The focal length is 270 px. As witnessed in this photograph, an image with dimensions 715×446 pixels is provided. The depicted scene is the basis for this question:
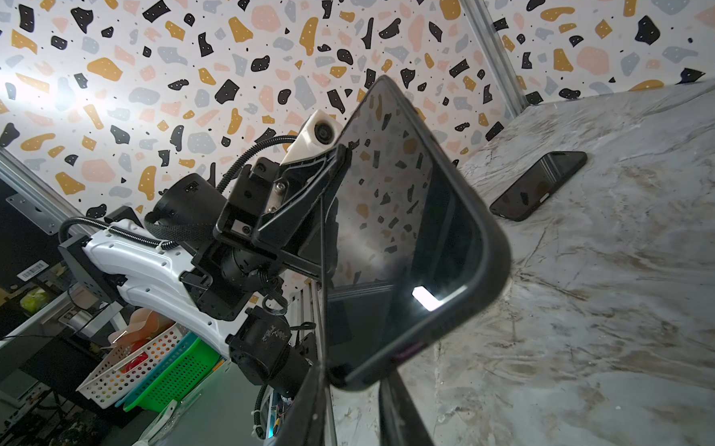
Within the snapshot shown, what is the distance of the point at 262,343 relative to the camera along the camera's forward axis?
39.9 cm

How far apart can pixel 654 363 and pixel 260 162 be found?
0.353m

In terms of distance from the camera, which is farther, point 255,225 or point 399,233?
point 255,225

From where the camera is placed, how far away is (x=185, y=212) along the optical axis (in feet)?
0.798

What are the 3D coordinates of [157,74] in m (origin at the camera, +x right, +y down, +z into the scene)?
(-0.446, -0.311, 0.592)

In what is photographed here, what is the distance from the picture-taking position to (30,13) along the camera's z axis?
1.729ft

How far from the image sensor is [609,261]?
0.304m

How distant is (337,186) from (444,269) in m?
0.101

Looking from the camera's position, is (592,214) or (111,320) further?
(111,320)

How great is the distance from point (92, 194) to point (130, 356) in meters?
0.386

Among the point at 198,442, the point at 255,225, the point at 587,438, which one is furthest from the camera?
the point at 198,442

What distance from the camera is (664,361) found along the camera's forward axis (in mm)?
223

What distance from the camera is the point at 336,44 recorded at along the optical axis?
2.118ft

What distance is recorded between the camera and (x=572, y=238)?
35.2cm

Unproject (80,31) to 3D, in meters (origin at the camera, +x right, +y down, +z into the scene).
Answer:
(-0.575, -0.375, 0.549)

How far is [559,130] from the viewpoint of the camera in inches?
21.14

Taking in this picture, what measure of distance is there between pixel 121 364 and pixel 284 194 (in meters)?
0.797

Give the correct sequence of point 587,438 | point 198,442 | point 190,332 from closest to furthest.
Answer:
point 587,438
point 198,442
point 190,332

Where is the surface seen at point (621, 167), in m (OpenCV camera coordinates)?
(0.369, -0.074, 0.384)

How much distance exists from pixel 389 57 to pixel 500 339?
2.068 feet

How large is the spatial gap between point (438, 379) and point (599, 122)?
496mm

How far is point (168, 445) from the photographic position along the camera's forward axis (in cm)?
60.9

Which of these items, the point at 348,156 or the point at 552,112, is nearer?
the point at 348,156
